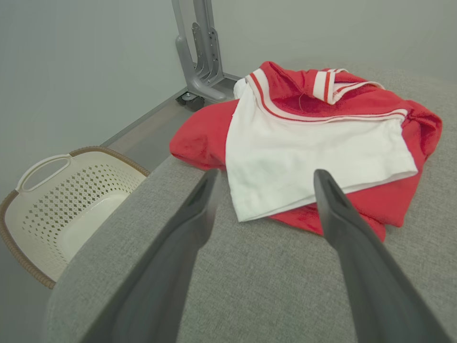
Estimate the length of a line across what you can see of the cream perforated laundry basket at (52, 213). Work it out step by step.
Real size ≈ 25.0 cm
Edge pixels: (15, 257), (107, 149)
Size in the image = √((107 - 15)² + (257 - 149)²) = 142 px
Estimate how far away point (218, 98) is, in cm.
82.6
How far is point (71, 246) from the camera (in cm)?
50.8
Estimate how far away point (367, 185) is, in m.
0.158
